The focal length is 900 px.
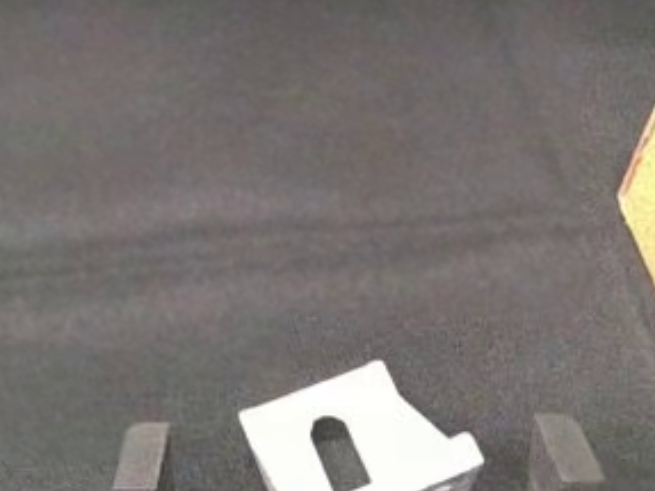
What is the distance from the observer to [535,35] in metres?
0.284

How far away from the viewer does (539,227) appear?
0.245 metres

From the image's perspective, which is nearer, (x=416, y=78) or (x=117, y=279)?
(x=117, y=279)

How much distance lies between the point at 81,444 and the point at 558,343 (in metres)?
0.116

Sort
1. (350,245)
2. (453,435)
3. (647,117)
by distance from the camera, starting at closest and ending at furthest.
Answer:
(453,435), (350,245), (647,117)

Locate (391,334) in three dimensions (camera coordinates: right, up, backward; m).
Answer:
(0.016, -0.021, -0.227)

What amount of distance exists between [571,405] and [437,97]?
3.89 inches

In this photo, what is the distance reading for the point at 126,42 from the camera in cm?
27.6

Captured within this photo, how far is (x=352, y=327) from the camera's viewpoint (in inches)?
8.95

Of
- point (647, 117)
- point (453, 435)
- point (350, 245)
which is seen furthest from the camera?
point (647, 117)

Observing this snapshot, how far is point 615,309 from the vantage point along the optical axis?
23.2 cm

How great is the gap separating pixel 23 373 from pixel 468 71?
15.4cm

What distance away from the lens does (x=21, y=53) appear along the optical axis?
0.272 m

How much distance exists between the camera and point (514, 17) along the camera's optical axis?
11.36 inches

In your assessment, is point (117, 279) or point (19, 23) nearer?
point (117, 279)

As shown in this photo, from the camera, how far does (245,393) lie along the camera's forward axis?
0.710ft

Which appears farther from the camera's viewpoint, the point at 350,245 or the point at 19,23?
the point at 19,23

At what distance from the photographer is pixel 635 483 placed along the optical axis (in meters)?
0.209

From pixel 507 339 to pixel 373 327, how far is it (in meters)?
0.033

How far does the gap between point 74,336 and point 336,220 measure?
7.4 cm

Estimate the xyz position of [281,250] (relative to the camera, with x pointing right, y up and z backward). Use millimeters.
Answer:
(-12, -1, -238)

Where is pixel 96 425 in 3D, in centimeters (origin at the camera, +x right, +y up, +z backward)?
(-5.3, -4.1, -21.1)

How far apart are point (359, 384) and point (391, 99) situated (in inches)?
3.74
